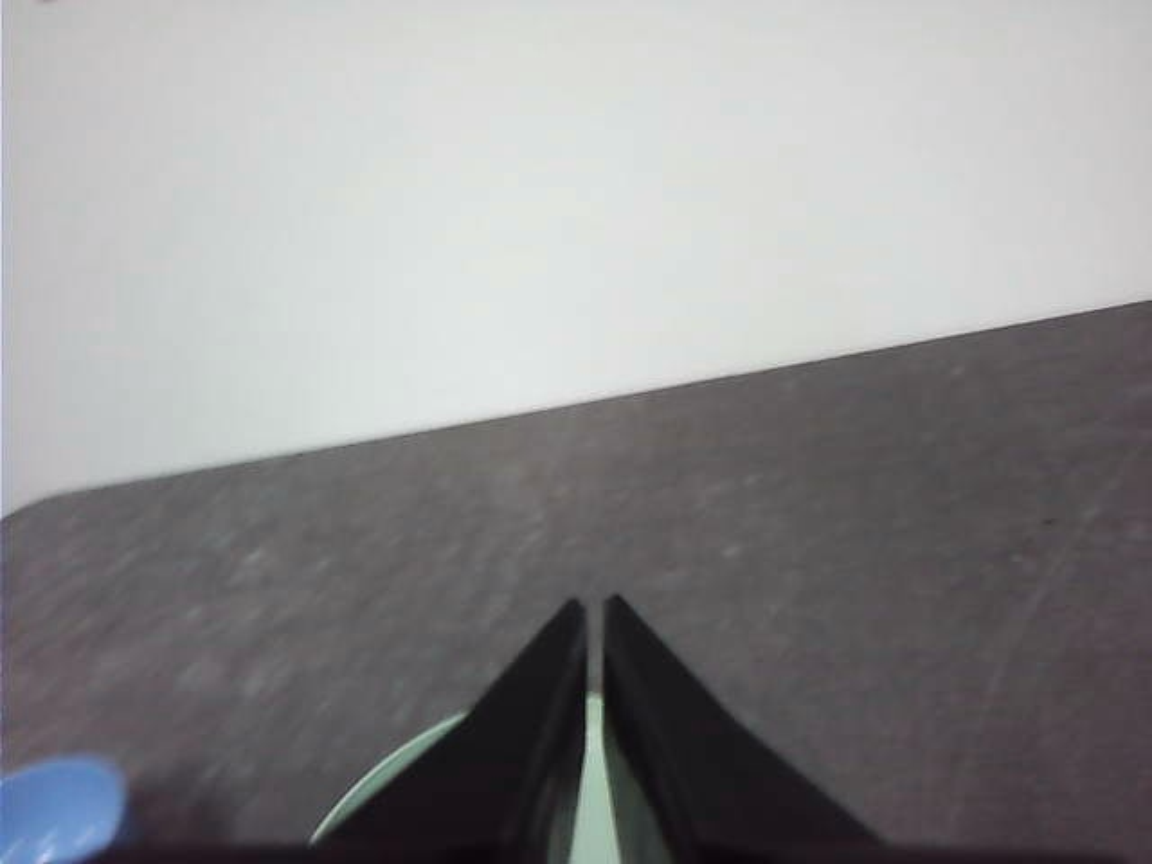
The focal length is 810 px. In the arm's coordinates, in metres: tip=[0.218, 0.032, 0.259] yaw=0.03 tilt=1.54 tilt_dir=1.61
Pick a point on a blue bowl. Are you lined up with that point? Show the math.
Blue bowl: pixel (62, 805)
Going straight down, the gripper lands: below the picture
Offset right in the picture ≈ -0.341 m
Offset up in the picture ≈ 0.210 m
Picture right, in the arm's axes = (cos(yaw), sin(yaw)) = (cos(0.03), sin(0.03)) = (1.000, 0.030)
Picture up, in the arm's axes = (-sin(yaw), cos(yaw)) = (-0.030, 1.000)
Move = offset right × picture right + offset up × picture up = -0.341 × (1.000, 0.030) + 0.210 × (-0.030, 1.000) = (-0.347, 0.200) m
New position = tip + move = (0.218, 0.032) + (-0.347, 0.200) = (-0.129, 0.232) m
Length of the move = √((-0.347)² + 0.200²) = 0.401 m
Lined up (within 0.02 m)? 0.401 ≥ 0.02, so no
